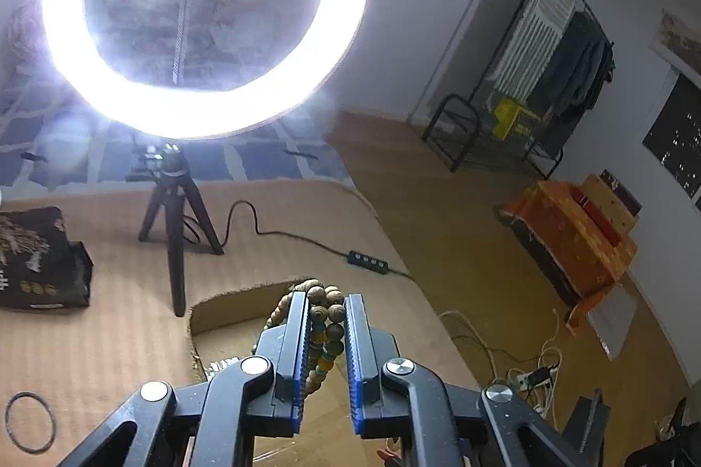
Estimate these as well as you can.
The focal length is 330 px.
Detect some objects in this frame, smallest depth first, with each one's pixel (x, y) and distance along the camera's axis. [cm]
- black tripod: [175, 184]; 30.3 cm
- orange cloth: [589, 263]; 111.1 cm

